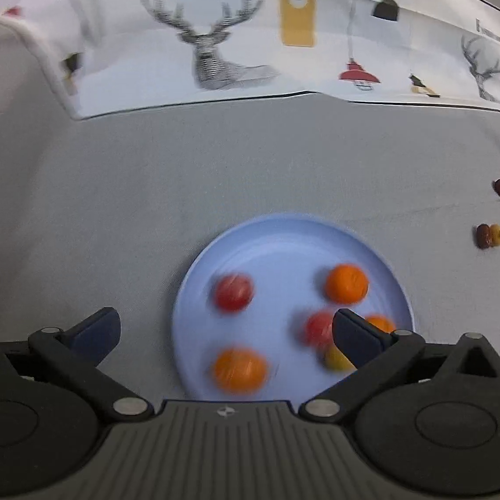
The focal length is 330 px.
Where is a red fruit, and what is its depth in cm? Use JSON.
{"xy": [232, 295], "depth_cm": 24.9}
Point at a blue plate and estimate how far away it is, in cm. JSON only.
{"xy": [288, 255], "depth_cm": 28.5}
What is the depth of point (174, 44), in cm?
43.2
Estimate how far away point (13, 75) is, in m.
0.243
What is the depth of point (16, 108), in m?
0.247
